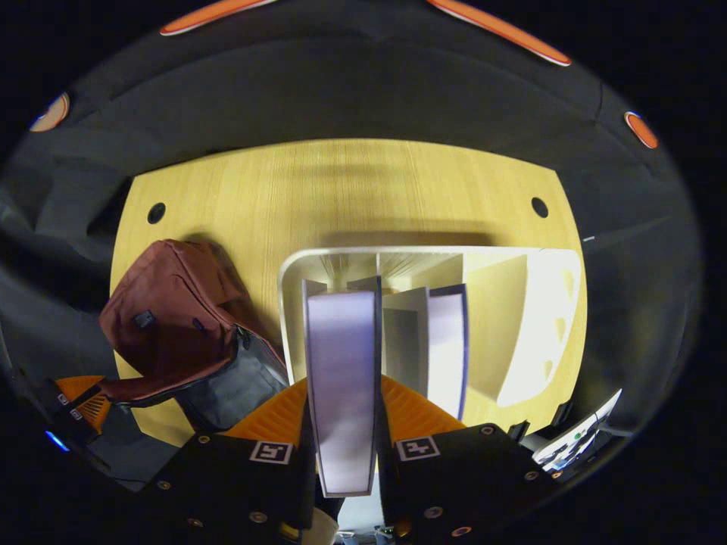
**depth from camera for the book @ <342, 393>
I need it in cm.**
About 10.3 cm

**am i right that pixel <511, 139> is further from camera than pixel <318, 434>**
Yes

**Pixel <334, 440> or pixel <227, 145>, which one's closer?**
Pixel <334, 440>

